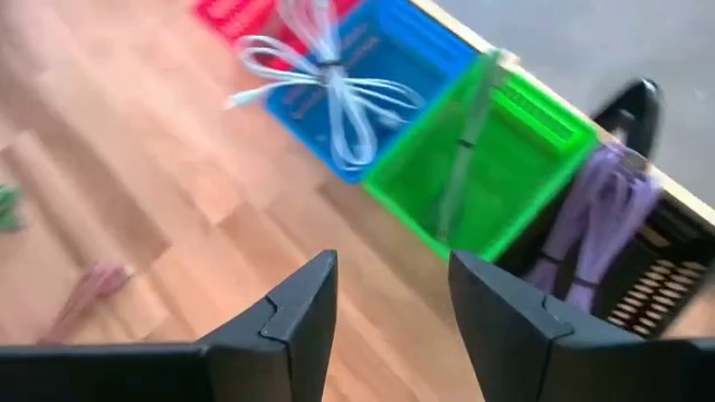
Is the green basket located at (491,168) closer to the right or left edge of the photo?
right
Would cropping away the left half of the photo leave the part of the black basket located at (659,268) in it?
yes
